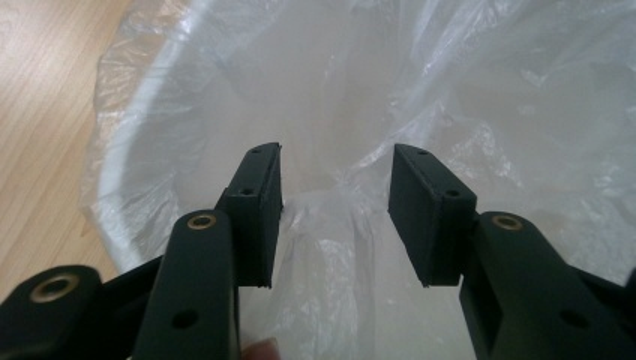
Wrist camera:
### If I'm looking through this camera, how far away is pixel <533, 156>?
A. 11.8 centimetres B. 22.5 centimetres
B

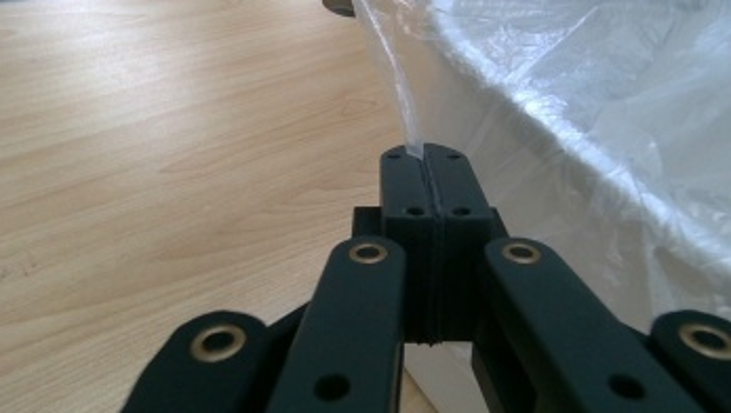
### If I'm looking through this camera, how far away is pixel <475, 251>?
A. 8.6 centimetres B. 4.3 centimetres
A

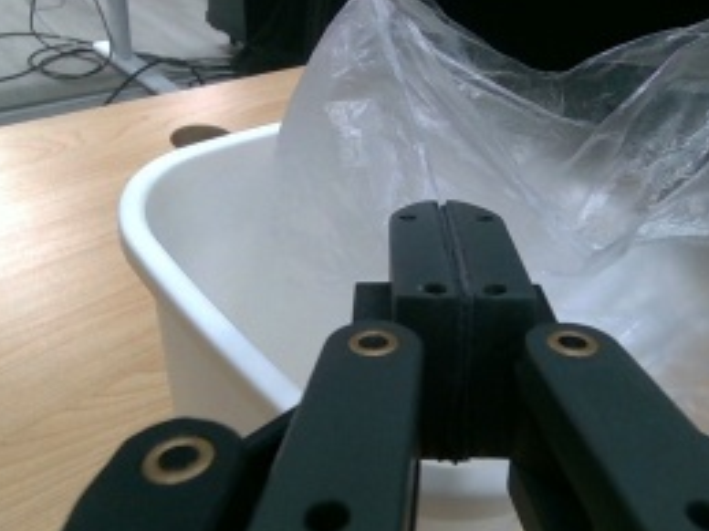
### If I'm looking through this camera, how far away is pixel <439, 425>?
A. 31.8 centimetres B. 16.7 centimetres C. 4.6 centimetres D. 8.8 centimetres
D

